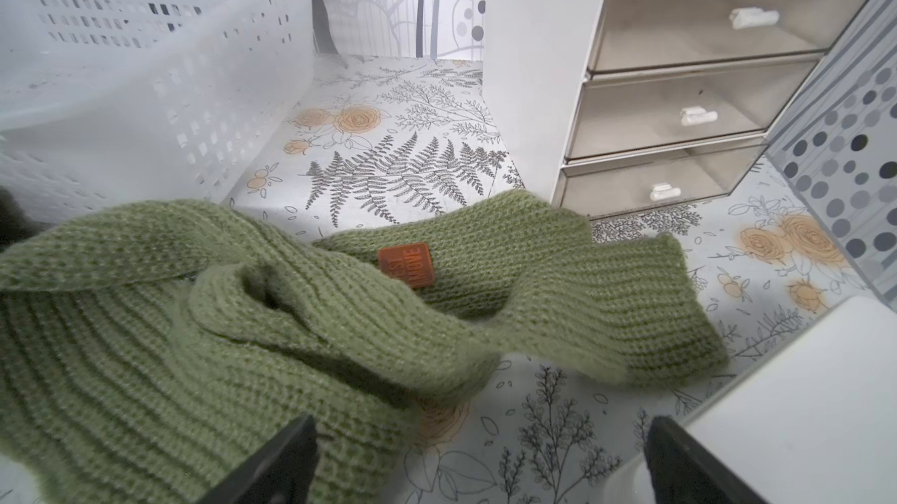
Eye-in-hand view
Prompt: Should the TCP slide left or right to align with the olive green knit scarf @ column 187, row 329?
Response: left

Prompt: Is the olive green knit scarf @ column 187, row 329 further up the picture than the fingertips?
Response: yes

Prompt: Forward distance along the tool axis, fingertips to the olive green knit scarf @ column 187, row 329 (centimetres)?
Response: 5.6

